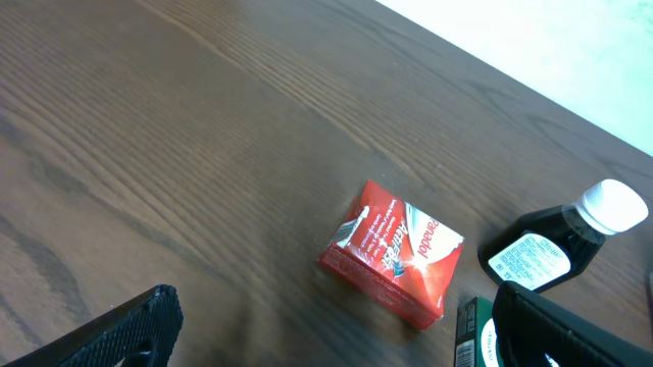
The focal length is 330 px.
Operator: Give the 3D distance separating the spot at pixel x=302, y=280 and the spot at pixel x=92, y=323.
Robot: About 0.163 m, straight-line.
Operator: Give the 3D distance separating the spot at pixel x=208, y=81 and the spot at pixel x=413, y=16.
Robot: About 0.401 m, straight-line.
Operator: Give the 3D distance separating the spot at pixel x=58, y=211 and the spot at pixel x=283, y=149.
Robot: About 0.164 m, straight-line.
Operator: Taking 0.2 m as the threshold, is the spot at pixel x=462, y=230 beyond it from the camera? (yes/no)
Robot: yes
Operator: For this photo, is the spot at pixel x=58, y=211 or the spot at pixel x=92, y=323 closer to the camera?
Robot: The spot at pixel x=92, y=323, I think.
